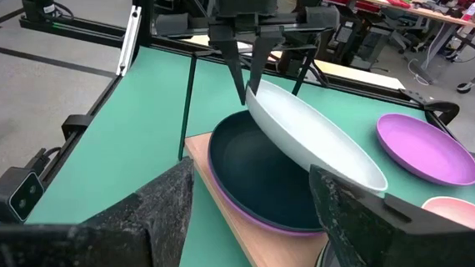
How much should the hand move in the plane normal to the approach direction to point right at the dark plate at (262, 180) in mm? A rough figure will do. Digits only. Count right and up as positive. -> [39, -129]
